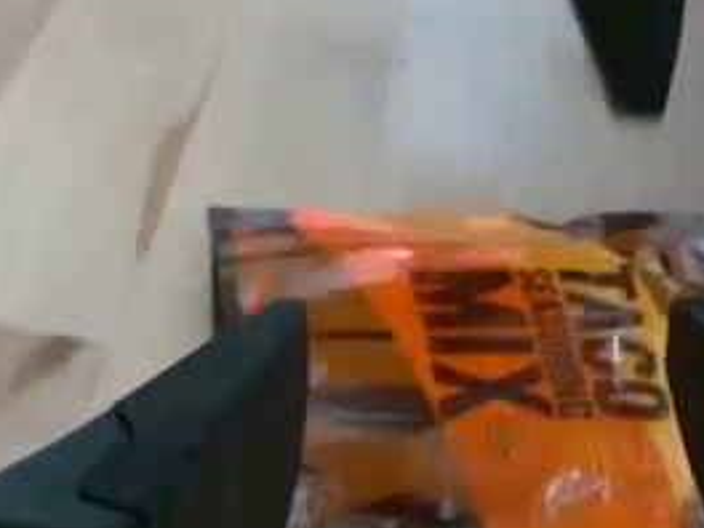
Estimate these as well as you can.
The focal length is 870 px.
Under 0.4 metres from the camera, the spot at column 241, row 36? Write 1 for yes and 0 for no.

1

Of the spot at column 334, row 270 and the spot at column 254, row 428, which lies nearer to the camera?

the spot at column 254, row 428

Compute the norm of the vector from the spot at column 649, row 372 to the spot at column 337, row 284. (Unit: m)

approx. 0.060 metres

